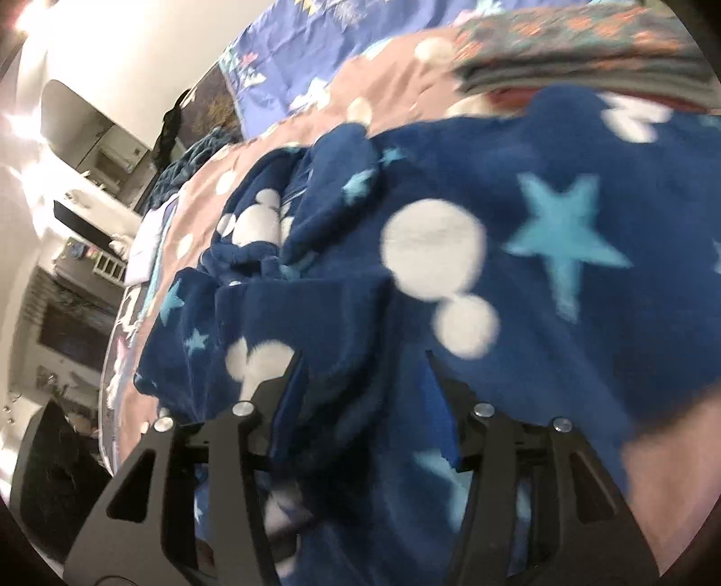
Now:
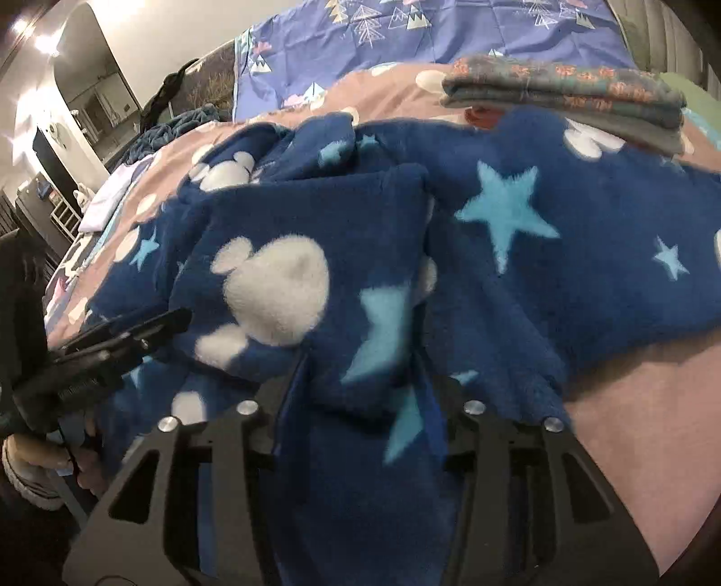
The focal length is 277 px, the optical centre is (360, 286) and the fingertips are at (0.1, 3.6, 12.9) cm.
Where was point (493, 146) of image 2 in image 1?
[531, 145]
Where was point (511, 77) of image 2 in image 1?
[526, 48]
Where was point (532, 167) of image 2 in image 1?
[583, 176]
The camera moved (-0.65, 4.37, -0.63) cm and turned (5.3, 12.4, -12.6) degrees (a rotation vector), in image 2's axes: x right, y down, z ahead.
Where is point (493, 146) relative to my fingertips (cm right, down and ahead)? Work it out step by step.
In image 1: (531, 145)
Lens distortion: too large to triangulate
Depth ~ 14.3 cm
Right of the camera ~ 8.3 cm
Down from the camera ~ -8.8 cm
From the fingertips = (right, down, depth) - fingertips = (8.3, -8.8, 14.3) - (0.1, 3.6, 12.9) = (8.2, -12.4, 1.4) cm
Between the fingers? no
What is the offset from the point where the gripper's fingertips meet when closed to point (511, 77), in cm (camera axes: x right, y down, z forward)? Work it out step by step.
In image 1: (526, 48)
Lens distortion: too large to triangulate
Depth ~ 14.6 cm
Right of the camera ~ 11.9 cm
Down from the camera ~ -16.5 cm
From the fingertips = (right, down, depth) - fingertips = (11.9, -16.5, 14.6) - (0.1, 3.6, 12.9) = (11.8, -20.1, 1.7) cm
Between the fingers? no
